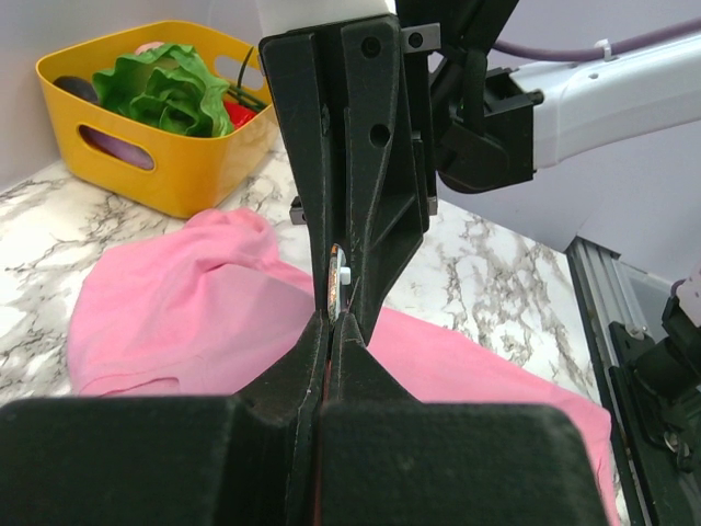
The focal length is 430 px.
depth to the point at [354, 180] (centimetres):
16.9
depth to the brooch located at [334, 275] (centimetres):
15.7
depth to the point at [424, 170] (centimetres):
20.4
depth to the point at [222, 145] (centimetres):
44.2
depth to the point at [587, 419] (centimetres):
46.1
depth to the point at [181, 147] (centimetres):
41.6
